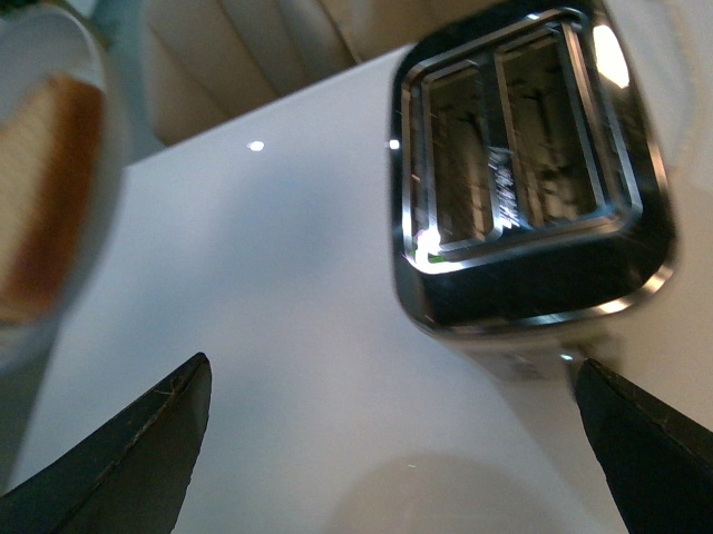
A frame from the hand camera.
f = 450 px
Query: Are the gripper fingertips closer than 0.33 m to the bread?
Result: Yep.
